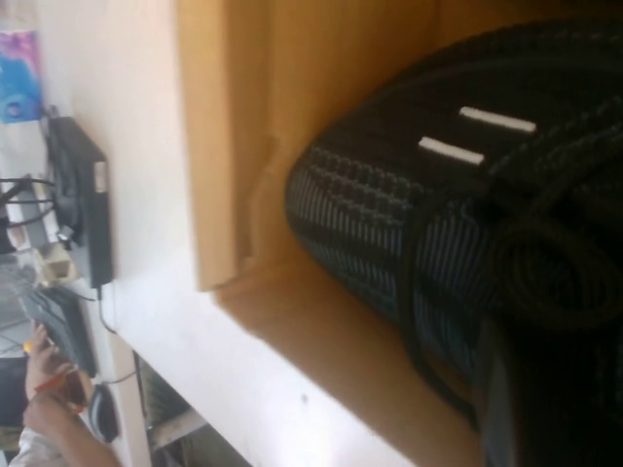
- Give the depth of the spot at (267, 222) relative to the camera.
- 0.250 m from the camera.
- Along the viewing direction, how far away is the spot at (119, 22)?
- Looks like 0.584 m.
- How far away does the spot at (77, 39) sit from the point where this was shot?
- Roughly 0.696 m.
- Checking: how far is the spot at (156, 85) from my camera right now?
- I'd say 0.550 m.
